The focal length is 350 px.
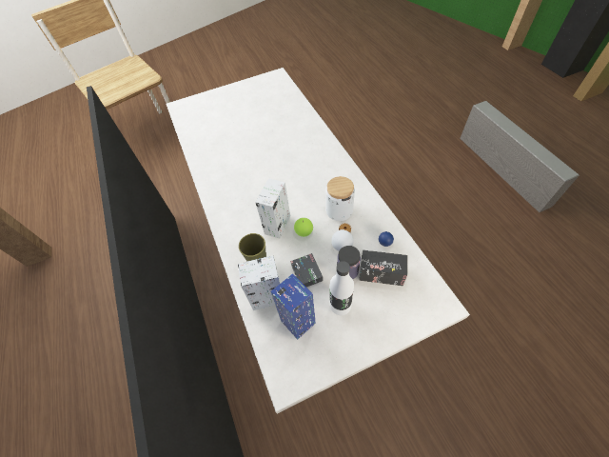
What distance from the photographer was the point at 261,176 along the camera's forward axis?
4.172 feet

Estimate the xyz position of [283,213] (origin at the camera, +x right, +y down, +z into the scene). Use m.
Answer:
(-0.067, -0.046, 1.080)

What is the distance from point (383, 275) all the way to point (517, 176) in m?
1.55

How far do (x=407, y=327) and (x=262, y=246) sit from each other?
0.47m

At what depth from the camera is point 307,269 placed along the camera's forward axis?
1014 millimetres

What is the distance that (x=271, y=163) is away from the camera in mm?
1306

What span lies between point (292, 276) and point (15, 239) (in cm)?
180.6

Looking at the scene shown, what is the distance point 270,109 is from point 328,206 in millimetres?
631

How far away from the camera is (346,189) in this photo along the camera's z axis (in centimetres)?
104.6

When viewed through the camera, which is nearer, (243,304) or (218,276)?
(243,304)

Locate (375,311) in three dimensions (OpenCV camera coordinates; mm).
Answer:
(197, 231, 961)

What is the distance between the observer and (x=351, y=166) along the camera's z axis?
4.178 feet

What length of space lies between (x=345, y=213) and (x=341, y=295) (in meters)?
0.34

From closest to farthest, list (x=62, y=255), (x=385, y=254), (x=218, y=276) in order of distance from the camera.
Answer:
(x=385, y=254)
(x=218, y=276)
(x=62, y=255)

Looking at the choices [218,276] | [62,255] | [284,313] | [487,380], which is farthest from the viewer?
[62,255]

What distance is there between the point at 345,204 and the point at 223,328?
102.1cm

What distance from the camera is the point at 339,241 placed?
3.367ft

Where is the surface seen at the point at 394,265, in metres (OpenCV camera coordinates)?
(0.249, 0.101, 0.959)

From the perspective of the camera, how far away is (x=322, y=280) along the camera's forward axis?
1016 mm

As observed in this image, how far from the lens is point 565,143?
2280mm

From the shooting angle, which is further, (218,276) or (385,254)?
(218,276)

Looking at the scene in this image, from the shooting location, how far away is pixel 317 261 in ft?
3.48
